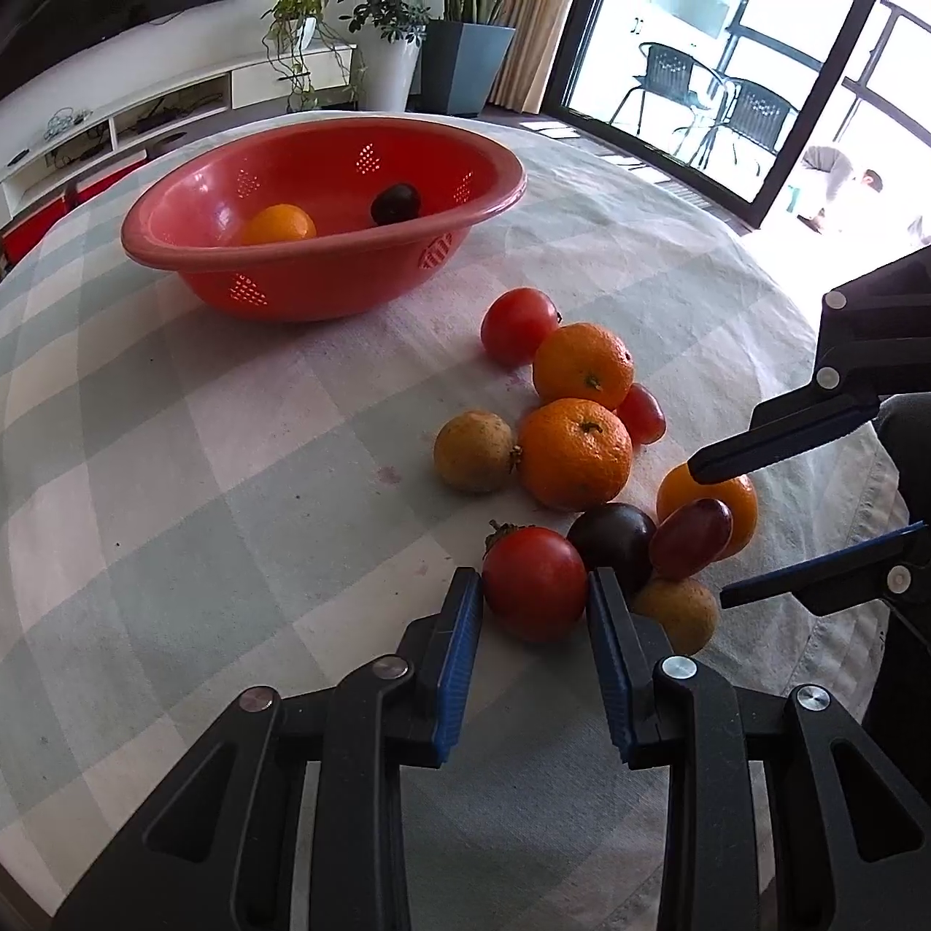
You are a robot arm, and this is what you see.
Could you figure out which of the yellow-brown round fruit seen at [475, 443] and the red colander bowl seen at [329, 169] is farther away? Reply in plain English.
Of the yellow-brown round fruit seen at [475, 443] and the red colander bowl seen at [329, 169], the one sitting further away is the red colander bowl.

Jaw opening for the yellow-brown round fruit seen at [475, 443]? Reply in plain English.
The width of the yellow-brown round fruit seen at [475, 443] is 2.5 centimeters.

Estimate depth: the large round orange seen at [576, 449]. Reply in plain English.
Along the camera's viewing axis, the large round orange seen at [576, 449] is 13.7 centimeters out.

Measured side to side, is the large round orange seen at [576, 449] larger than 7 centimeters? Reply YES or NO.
NO

